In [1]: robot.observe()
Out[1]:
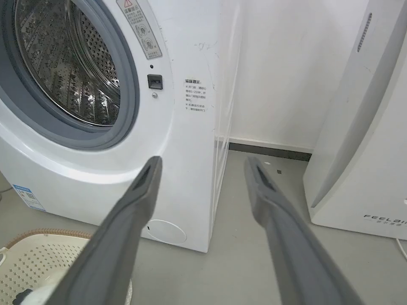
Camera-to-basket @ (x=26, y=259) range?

47.4 cm

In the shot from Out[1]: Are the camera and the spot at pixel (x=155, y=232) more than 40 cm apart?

yes

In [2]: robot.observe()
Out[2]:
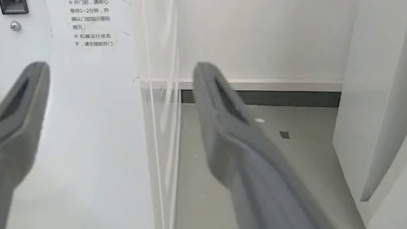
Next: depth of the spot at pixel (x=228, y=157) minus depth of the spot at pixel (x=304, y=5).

-68.8 cm

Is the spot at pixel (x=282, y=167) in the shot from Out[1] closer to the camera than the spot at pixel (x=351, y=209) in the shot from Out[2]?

no

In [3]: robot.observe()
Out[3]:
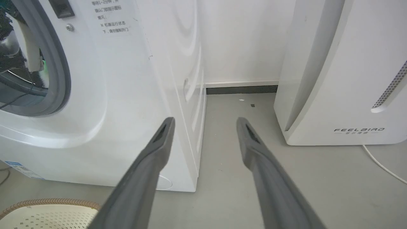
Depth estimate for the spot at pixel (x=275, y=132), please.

60.4 cm

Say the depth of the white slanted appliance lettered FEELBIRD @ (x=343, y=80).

33.6 cm

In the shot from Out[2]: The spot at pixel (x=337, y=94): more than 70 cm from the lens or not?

yes

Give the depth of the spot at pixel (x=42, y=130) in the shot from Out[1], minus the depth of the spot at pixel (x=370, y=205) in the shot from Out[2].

-20.1 cm

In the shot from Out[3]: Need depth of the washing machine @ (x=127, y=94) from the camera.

22.1 cm

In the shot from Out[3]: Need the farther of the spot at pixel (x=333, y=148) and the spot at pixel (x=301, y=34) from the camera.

the spot at pixel (x=333, y=148)

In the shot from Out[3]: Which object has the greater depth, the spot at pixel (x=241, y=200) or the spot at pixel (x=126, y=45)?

the spot at pixel (x=241, y=200)

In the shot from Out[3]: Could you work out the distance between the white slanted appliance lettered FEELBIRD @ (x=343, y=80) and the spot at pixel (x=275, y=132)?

30.9 cm

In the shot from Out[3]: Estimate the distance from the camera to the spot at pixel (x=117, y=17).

15.5 cm

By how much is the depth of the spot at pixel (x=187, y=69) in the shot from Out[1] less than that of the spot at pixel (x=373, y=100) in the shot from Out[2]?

32.1 cm

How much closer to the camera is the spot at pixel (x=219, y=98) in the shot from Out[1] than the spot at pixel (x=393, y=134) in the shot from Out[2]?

25.9 cm

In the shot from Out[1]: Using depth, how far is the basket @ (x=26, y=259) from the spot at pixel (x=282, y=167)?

89.0 cm

